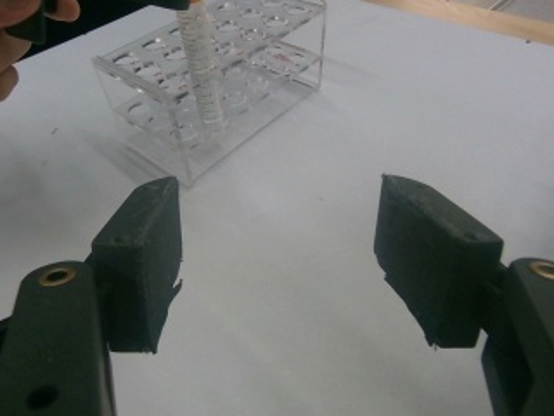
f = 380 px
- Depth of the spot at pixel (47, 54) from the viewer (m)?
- 0.400 m
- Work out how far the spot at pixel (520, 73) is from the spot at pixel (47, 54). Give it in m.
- 0.471 m
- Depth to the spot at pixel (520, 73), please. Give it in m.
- 0.335 m
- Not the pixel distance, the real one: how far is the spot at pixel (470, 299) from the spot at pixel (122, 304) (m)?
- 0.071 m
